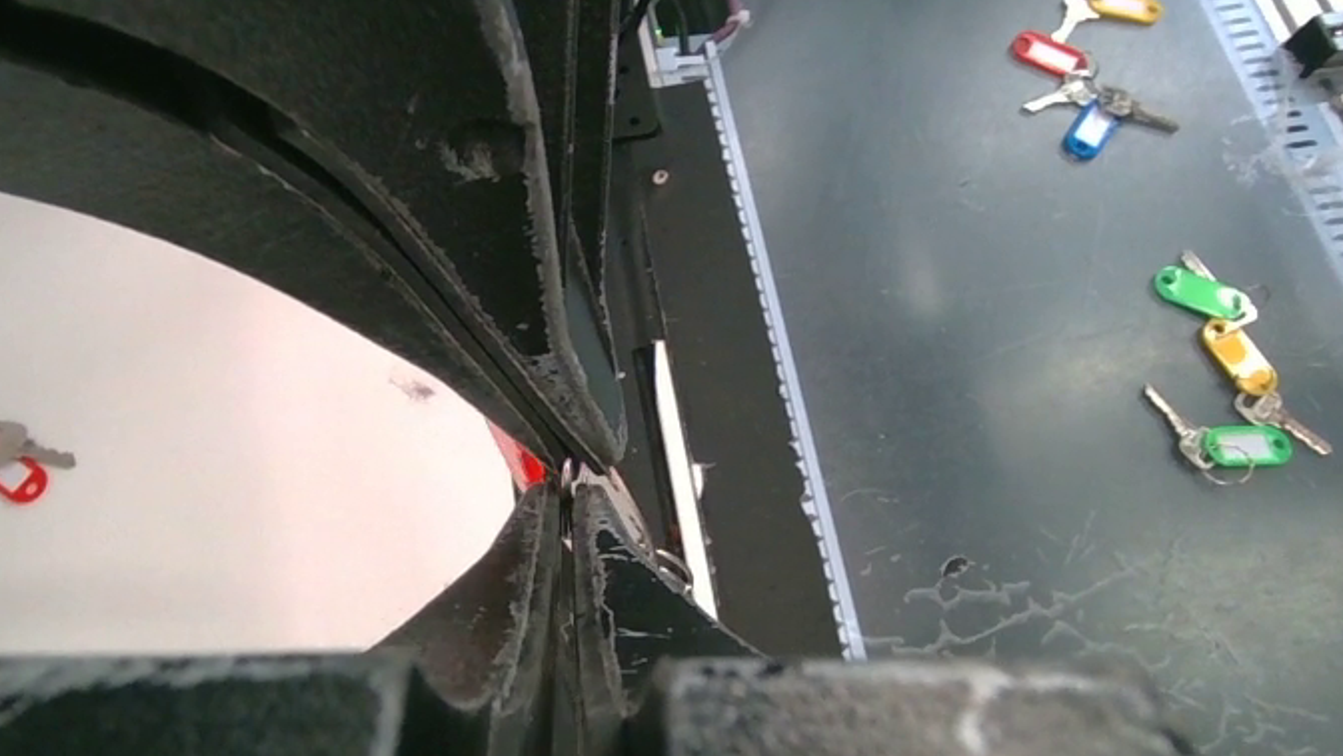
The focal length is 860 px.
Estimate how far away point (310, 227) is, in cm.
8.3
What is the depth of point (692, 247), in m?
0.506
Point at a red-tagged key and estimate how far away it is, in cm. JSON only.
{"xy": [1060, 59], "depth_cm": 55.3}
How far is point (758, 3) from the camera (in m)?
0.573
